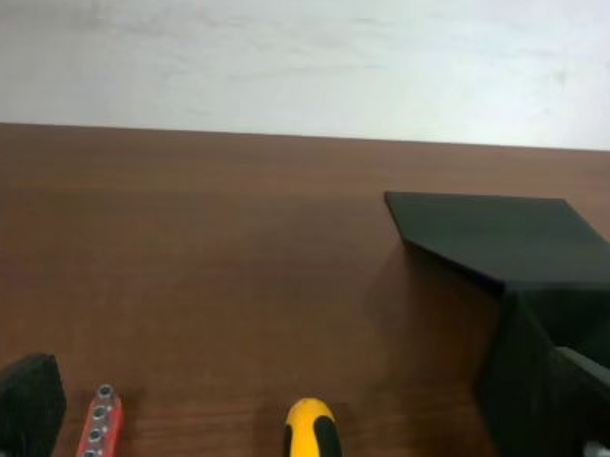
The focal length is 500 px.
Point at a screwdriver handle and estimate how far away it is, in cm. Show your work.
Position in the image: (313, 453)
Edge pixels: (285, 437), (338, 437)
Size in the image = 338 − 285 = 53 px
True size ≈ 2.6 cm
Distance = focal length × true size / size in the image = 500 × 2.6 / 53 = 24.5 cm
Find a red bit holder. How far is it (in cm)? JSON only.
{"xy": [101, 432], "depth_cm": 24.8}
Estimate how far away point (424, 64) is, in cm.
61.1
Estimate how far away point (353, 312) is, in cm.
36.7
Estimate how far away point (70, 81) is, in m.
0.575
